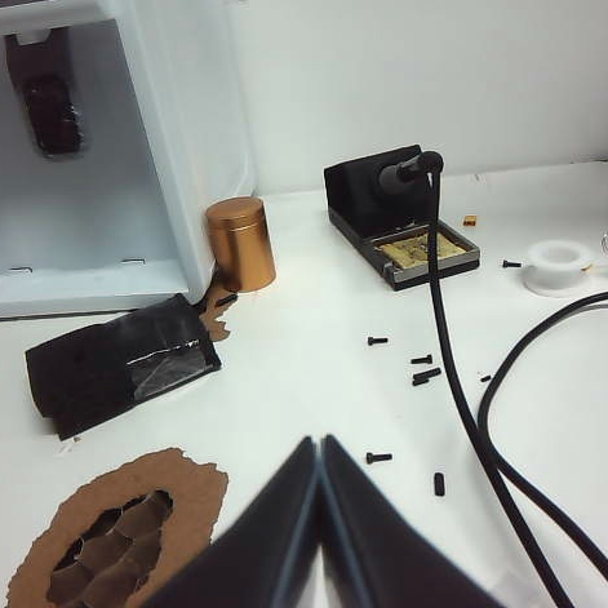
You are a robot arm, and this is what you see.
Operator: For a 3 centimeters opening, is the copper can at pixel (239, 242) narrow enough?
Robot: No
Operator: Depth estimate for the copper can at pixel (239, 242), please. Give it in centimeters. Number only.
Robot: 45.0
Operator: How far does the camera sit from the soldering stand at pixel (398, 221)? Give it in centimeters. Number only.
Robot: 51.2
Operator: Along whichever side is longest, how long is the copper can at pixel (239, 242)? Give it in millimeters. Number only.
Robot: 75
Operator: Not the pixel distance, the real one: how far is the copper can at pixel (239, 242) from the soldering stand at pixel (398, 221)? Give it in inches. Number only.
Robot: 5.8
